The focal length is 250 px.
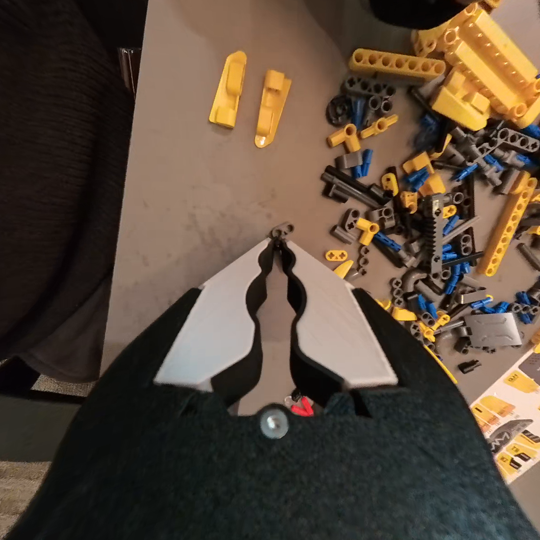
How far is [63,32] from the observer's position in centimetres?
17.1

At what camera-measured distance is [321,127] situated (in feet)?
0.50

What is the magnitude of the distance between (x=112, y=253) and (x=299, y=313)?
0.23 m

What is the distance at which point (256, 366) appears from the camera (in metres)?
0.07

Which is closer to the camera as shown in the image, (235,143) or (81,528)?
(81,528)

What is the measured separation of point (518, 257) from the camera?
7.32 inches

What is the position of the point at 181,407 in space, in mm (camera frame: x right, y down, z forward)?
(-20, 32, 60)

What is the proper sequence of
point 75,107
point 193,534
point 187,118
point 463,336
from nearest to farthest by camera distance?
point 193,534, point 187,118, point 75,107, point 463,336

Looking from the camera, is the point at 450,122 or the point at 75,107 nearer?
the point at 450,122

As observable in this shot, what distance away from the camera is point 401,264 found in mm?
178

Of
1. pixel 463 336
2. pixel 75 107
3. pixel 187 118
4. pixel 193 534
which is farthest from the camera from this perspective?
pixel 463 336

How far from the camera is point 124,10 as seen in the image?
218mm

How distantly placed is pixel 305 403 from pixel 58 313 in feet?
0.79

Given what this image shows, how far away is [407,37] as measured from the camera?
0.459ft

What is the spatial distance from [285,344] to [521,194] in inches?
7.80

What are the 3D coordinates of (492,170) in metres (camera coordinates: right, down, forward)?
(0.148, -0.066, 0.158)

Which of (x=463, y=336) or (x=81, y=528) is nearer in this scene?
(x=81, y=528)

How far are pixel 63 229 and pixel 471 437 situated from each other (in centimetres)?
25.1

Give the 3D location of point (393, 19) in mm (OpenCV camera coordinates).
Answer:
(57, -115, 110)

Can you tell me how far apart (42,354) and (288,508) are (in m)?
0.35

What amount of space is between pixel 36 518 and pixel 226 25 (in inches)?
7.74

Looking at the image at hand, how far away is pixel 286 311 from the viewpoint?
0.19 metres

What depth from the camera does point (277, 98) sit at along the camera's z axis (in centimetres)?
14.3
